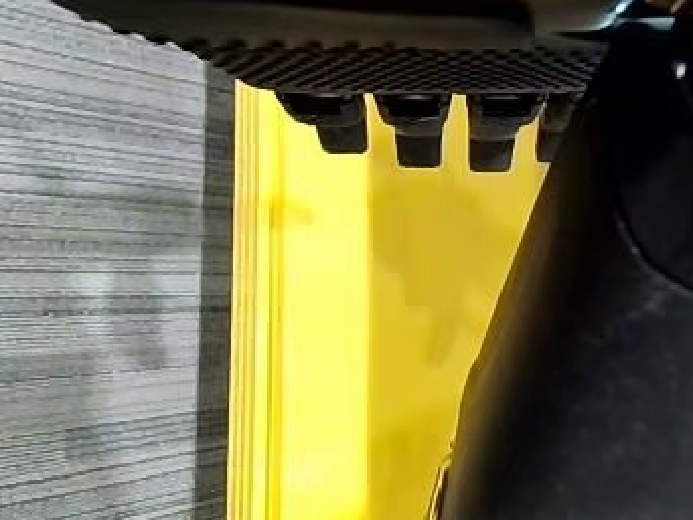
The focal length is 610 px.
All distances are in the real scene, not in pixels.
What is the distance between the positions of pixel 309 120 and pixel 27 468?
0.531m

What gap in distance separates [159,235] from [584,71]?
0.591 m

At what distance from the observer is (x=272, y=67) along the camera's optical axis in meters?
0.081

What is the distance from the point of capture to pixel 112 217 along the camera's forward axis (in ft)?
2.005

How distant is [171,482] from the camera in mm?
636

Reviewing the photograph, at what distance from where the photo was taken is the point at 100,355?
606mm

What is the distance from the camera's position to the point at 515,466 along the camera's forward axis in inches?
2.82

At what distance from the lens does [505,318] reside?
0.072 meters

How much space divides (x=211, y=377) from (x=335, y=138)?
514 mm

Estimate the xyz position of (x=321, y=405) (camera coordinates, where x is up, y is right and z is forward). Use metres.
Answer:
(-0.111, -0.016, 0.494)

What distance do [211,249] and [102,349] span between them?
0.125 m

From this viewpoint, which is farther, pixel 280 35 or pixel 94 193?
pixel 94 193

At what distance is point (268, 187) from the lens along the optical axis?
475 mm

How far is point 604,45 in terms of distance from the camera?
0.061 meters

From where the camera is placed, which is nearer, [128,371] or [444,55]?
[444,55]

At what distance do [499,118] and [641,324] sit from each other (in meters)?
0.082

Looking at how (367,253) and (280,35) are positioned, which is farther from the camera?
(367,253)

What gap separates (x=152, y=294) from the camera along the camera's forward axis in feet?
2.054

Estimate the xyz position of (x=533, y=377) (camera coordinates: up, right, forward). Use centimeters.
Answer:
(-1.3, 2.1, 6.7)

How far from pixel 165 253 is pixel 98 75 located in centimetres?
17.3

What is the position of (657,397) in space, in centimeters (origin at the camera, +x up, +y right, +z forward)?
(-1.4, 3.2, 6.0)
